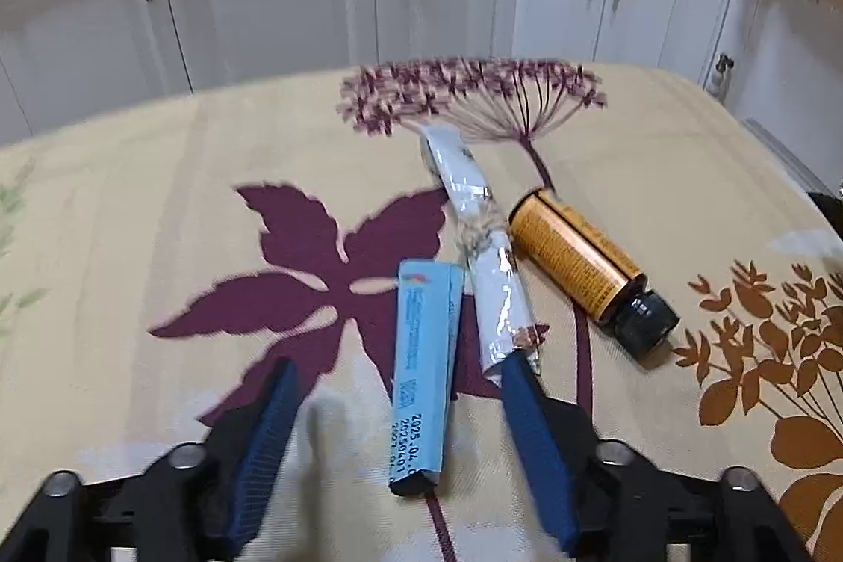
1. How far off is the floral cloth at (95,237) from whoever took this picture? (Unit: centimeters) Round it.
18 centimeters.
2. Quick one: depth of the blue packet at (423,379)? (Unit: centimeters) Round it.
12 centimeters.
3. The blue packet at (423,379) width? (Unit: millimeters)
17 millimeters.
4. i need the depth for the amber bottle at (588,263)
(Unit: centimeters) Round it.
14 centimeters.
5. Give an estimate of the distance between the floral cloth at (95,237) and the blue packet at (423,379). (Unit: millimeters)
168 millimeters.
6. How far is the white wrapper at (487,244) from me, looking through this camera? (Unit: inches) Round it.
6 inches.
